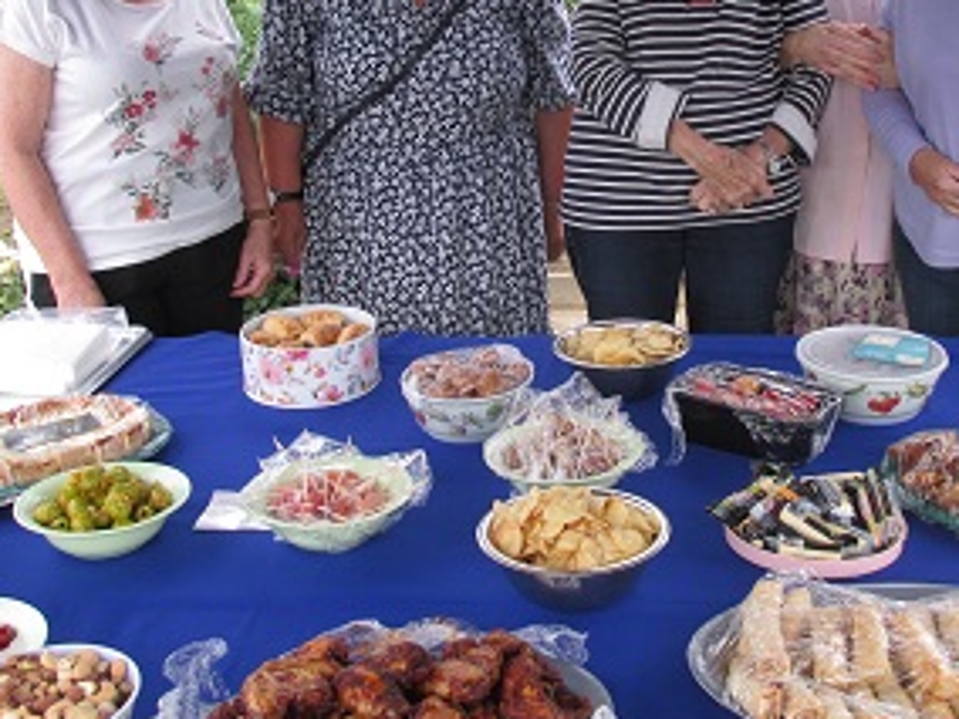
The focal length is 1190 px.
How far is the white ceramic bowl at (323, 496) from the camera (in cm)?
151.9
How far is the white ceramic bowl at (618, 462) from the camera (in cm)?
159.5
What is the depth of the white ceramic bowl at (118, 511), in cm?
147.9
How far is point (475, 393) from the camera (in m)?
1.76
